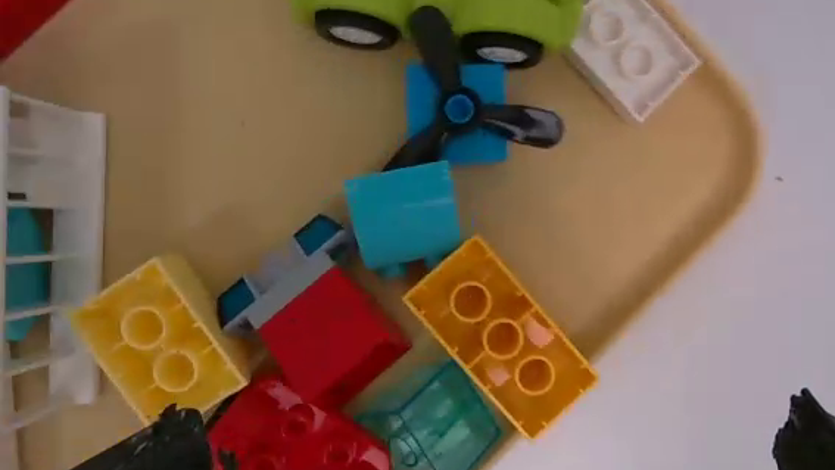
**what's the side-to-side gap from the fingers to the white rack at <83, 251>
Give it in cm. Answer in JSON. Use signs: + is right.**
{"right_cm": -13}

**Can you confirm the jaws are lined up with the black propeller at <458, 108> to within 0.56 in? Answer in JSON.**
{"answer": false}

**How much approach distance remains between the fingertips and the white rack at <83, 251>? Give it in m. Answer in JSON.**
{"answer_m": 0.10}

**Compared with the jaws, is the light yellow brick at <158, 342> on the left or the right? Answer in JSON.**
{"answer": "left"}

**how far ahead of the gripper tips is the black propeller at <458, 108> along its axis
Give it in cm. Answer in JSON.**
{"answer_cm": 11}

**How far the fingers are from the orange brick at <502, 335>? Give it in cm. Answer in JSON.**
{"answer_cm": 9}

